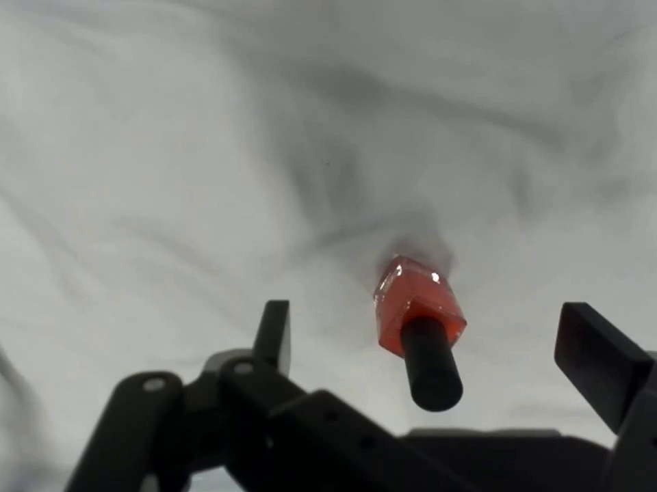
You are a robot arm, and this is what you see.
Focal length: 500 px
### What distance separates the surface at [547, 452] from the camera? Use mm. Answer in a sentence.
The surface at [547, 452] sits 91 mm from the camera.

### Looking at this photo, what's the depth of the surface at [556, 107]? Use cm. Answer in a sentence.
From the lens, the surface at [556, 107] is about 20.7 cm away.

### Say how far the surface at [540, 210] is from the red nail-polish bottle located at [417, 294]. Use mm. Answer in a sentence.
Measured in 3D, the distance from the surface at [540, 210] to the red nail-polish bottle located at [417, 294] is 73 mm.

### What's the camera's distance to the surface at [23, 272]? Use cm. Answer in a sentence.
The surface at [23, 272] lies at roughly 24.2 cm from the camera.

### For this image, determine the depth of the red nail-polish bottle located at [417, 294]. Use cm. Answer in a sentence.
The distance from the camera to the red nail-polish bottle located at [417, 294] is 19.6 cm.

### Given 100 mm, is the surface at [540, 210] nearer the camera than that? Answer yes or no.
No.

